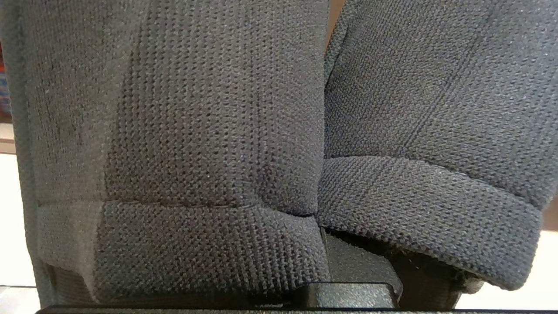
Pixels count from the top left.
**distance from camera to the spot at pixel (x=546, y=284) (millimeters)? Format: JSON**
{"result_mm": 749}

